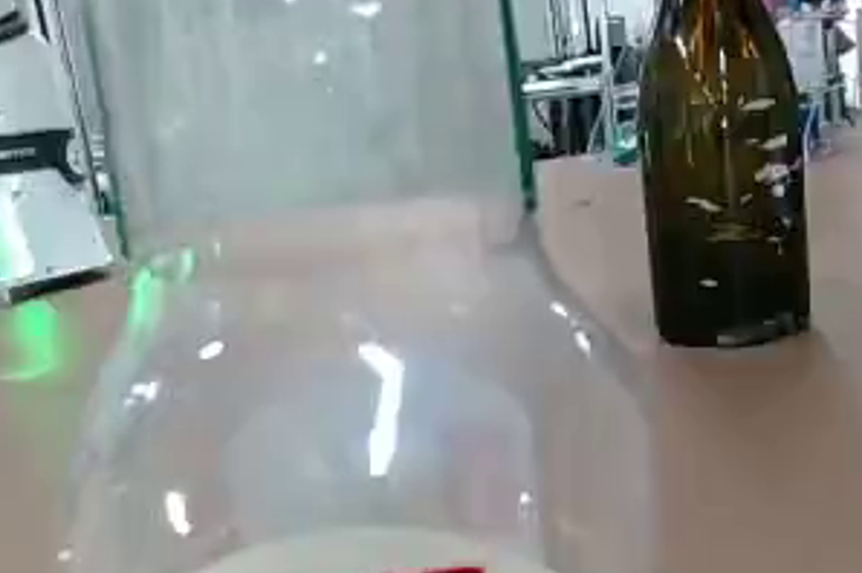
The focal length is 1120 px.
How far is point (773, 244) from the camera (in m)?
0.576
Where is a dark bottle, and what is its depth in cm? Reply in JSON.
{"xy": [718, 105], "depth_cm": 56.2}
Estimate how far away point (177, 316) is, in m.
0.098
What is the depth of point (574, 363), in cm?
10.9
